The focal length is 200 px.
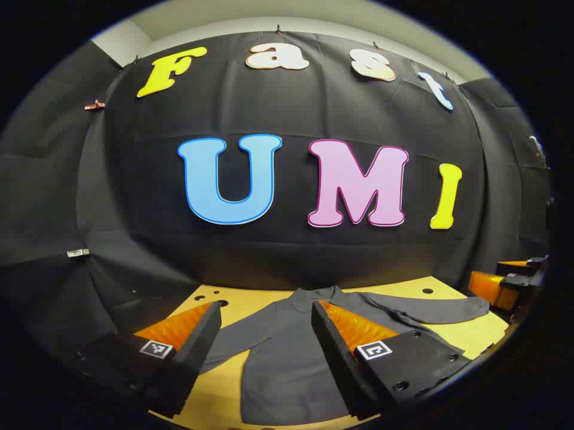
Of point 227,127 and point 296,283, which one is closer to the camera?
point 227,127

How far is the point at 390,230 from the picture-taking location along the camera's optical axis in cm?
61.7

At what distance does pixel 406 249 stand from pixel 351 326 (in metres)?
0.699

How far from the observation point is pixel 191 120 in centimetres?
51.3

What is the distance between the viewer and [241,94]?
504 millimetres

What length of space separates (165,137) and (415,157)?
2.923ft

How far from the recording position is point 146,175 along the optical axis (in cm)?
53.9

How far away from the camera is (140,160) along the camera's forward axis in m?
0.523

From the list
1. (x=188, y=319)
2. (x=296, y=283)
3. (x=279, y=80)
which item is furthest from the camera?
(x=296, y=283)

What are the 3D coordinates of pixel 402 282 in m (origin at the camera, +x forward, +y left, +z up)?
(0.700, -0.528, -0.338)

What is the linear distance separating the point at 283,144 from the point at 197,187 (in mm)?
312

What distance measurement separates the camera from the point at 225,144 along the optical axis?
0.536 m

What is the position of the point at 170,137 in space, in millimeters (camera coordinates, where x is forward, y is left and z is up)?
(518, 393, 309)

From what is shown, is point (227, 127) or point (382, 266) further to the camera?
point (382, 266)

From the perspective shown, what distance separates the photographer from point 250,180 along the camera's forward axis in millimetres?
562

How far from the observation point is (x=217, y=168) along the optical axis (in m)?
0.549

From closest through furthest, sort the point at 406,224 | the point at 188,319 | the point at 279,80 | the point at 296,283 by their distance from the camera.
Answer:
the point at 188,319 → the point at 279,80 → the point at 406,224 → the point at 296,283

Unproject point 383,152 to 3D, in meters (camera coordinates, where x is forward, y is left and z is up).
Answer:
(0.548, -0.325, 0.234)

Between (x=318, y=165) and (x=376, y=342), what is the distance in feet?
1.789

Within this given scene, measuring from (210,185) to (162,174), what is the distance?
0.638 ft

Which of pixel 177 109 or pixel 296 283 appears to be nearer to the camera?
pixel 177 109

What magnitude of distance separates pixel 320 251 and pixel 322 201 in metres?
0.197

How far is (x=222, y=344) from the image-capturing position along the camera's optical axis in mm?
369
